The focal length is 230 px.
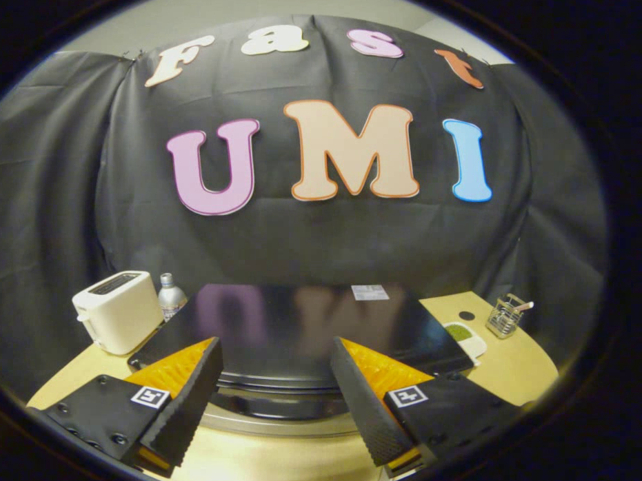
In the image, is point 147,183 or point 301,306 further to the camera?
point 147,183

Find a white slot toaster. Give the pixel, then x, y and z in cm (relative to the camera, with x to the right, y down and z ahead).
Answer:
(118, 311), at (-40.0, 16.1, 29.3)

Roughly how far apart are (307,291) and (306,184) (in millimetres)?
352

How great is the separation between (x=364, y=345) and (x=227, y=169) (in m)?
0.57

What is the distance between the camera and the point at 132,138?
488 mm

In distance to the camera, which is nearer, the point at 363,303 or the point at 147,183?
the point at 363,303

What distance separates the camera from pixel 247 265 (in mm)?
614

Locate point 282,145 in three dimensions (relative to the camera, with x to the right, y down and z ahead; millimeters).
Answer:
(-91, -286, 537)

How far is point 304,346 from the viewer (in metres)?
0.19

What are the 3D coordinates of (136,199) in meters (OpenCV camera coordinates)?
(-0.582, -0.167, 0.540)

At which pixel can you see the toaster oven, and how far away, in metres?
(292,326), 0.228 metres

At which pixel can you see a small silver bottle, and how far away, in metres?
(171,295), 0.359 metres

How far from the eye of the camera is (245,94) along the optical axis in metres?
0.49

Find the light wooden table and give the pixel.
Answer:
(519, 367)

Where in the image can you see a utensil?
(505, 316)

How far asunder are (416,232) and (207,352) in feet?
2.01

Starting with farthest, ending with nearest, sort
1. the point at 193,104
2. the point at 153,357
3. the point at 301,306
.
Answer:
1. the point at 193,104
2. the point at 301,306
3. the point at 153,357

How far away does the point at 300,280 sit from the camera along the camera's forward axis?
2.062 ft

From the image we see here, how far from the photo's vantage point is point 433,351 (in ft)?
0.57

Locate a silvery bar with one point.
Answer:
(278, 426)

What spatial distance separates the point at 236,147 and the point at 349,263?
0.48m

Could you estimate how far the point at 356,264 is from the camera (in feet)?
2.04

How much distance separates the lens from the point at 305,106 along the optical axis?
508 mm
